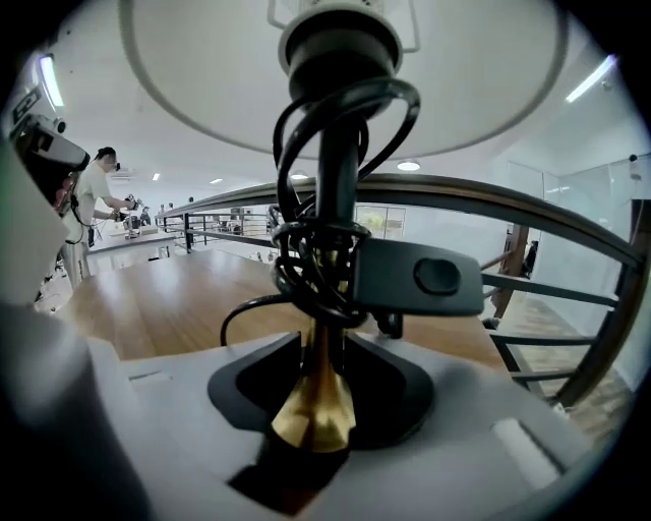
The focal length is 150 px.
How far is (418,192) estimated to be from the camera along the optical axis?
0.327m

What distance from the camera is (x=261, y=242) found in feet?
2.108

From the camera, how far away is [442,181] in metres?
0.288

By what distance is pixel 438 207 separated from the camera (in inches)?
12.55

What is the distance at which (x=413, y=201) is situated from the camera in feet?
1.127

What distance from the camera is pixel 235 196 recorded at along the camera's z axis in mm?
638

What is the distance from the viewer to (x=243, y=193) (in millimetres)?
608

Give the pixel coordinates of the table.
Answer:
(154, 306)
